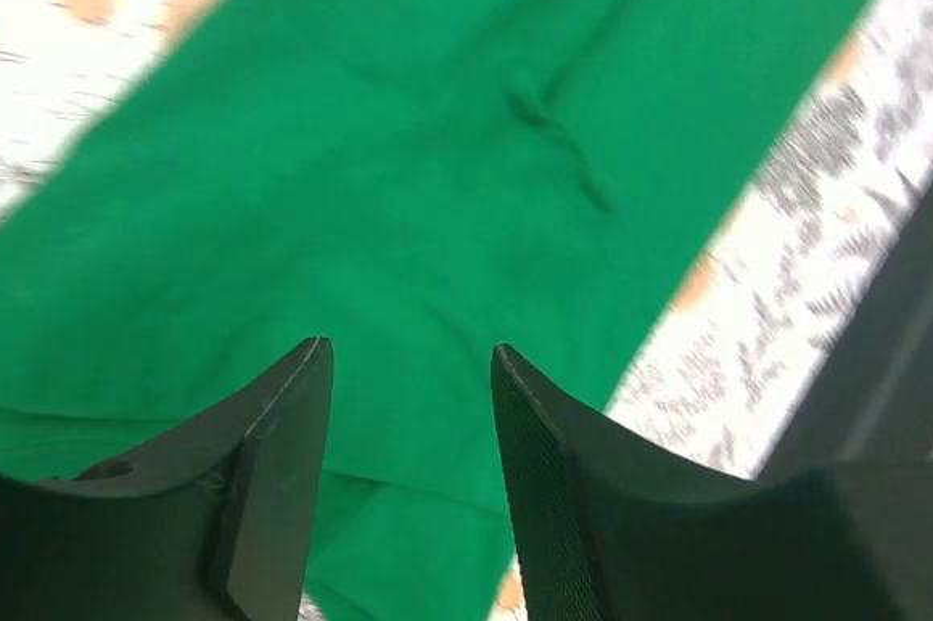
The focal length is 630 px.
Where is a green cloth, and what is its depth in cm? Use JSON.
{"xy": [465, 127], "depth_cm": 25.7}
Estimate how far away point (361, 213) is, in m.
0.247
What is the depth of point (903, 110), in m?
0.346
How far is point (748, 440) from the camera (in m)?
0.337
